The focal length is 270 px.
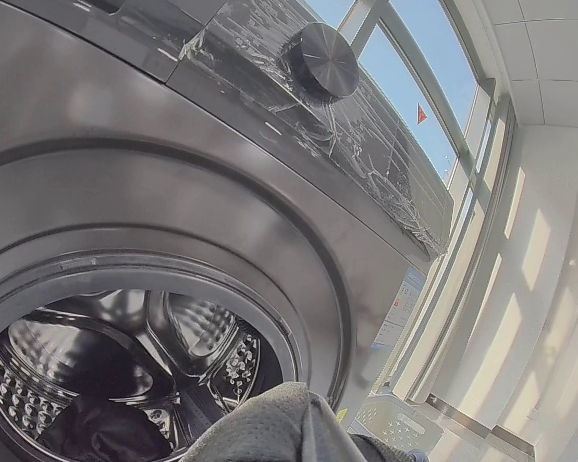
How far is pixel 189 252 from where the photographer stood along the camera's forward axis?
17.6 cm

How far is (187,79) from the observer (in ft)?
0.46

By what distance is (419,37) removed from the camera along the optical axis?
1359 mm

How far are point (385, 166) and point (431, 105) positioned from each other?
1815mm

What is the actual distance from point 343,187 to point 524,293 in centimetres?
246.8

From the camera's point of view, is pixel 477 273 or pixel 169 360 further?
pixel 477 273

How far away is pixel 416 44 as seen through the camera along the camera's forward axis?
1.34 metres

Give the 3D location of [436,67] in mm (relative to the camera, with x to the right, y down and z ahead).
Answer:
(974, -1108, 1523)

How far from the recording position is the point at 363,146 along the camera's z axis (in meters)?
0.22

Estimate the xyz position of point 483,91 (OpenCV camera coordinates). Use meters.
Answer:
(1.704, -1.262, 1.937)

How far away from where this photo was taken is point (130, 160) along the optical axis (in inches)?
5.57

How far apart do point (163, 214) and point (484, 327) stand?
2525 millimetres

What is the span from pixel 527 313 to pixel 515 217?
840 mm

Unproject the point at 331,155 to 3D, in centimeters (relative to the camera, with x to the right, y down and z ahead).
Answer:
(3.3, -5.9, 20.5)

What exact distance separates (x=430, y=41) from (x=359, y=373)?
1.98 metres

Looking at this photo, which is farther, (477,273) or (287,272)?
(477,273)

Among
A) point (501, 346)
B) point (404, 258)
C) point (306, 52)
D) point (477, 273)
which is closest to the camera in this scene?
point (306, 52)

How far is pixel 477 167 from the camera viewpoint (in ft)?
6.50

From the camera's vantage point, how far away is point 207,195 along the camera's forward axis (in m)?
0.17

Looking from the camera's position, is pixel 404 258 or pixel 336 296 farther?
pixel 404 258

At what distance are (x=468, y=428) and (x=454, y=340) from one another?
766 mm

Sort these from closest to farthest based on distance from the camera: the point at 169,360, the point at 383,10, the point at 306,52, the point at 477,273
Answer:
the point at 306,52, the point at 169,360, the point at 383,10, the point at 477,273

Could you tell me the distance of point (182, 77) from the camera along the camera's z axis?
0.14 m
